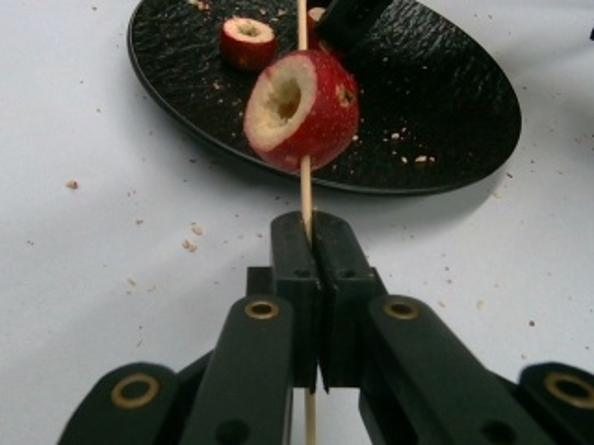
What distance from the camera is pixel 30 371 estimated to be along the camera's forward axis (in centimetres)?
11.2

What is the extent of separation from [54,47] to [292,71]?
0.602 feet

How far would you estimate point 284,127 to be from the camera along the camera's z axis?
9.0 centimetres

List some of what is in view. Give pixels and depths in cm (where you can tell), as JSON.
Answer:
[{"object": "red cored fruit", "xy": [301, 110], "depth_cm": 8.6}, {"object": "thin wooden skewer", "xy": [303, 190]}]

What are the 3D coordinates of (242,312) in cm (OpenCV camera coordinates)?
(-1.0, 1.6, 7.0)

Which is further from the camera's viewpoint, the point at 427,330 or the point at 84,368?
the point at 84,368

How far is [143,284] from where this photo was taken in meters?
0.14

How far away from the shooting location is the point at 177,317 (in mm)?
132

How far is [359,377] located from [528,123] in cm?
24.4

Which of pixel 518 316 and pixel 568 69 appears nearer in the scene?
pixel 518 316

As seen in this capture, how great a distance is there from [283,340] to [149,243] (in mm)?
100

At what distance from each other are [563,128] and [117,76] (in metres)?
0.27

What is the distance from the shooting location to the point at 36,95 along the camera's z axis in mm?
180

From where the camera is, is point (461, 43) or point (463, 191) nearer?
point (463, 191)

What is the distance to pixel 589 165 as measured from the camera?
0.24 meters

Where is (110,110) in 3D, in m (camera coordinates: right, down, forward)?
(-0.089, -0.054, 0.185)

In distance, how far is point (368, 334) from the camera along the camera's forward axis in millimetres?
70

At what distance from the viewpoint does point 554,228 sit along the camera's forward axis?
0.20 m
